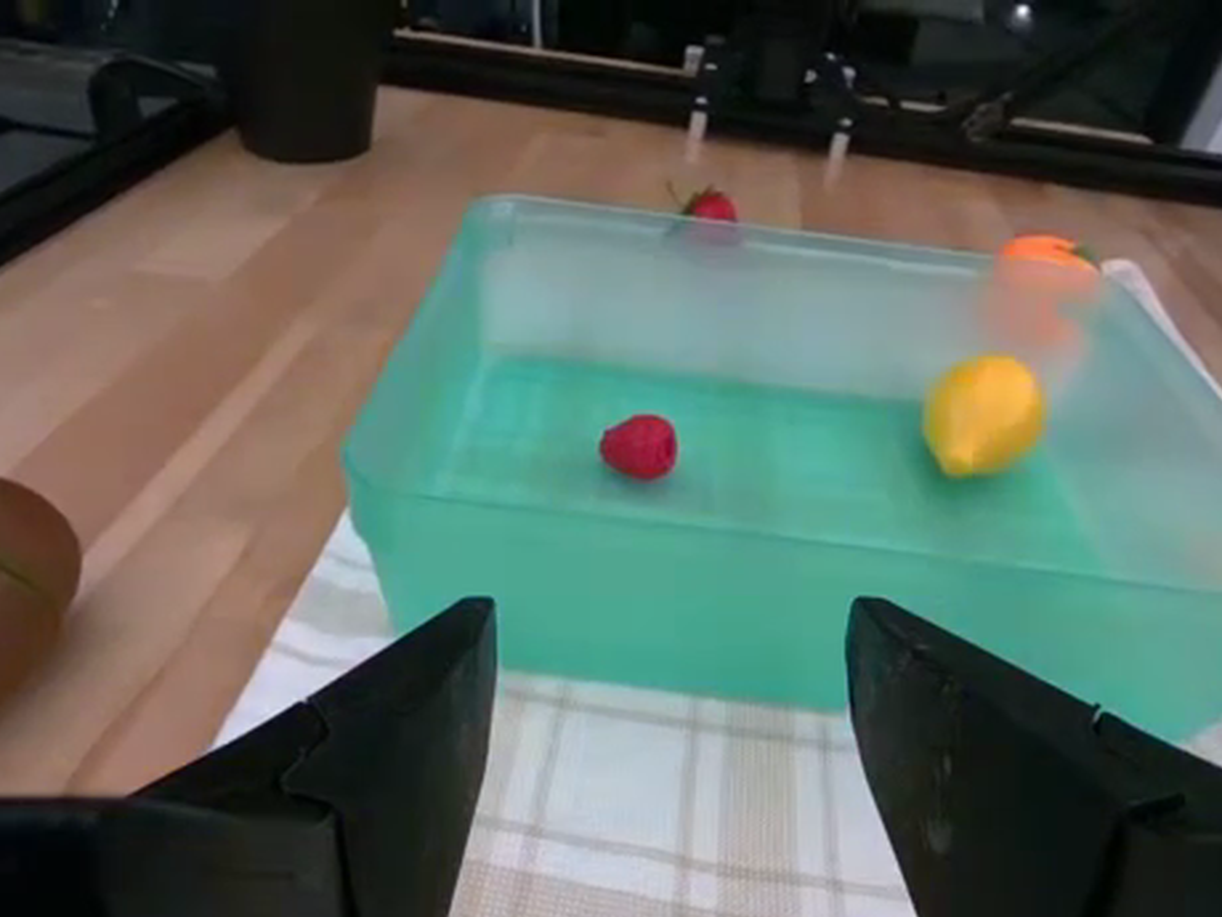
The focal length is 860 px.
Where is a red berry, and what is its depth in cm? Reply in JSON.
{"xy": [638, 442], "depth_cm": 30.4}
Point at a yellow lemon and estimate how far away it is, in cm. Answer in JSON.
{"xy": [981, 426], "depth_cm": 31.3}
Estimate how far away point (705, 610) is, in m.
0.22
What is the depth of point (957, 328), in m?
0.35
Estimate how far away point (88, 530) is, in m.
0.27
